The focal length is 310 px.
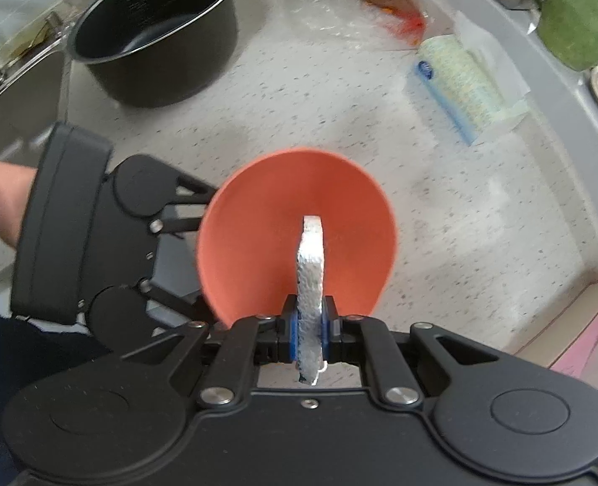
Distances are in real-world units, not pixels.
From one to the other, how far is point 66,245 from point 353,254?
0.194 m

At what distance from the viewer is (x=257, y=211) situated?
0.241 meters

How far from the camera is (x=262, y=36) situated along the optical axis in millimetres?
359

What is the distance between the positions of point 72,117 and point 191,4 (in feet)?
0.782

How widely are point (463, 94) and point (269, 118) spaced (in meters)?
0.220

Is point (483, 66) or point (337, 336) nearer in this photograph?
point (337, 336)

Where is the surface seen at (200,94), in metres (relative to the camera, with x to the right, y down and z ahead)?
(-0.121, -0.179, 0.336)

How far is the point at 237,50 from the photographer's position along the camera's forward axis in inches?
13.90

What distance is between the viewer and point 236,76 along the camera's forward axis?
34.1 cm

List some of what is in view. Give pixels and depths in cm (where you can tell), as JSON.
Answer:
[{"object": "dark pot", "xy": [157, 37]}, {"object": "sponge", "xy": [312, 259], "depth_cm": 11.3}]

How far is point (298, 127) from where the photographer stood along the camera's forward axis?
322mm

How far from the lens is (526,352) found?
0.246 metres

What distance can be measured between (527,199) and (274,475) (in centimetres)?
39.1

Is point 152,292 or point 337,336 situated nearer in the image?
point 337,336

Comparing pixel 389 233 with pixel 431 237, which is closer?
pixel 389 233

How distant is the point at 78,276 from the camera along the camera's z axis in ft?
0.361

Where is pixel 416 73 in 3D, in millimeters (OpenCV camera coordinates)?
(150, -218, 341)

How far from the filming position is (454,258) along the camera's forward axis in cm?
28.7
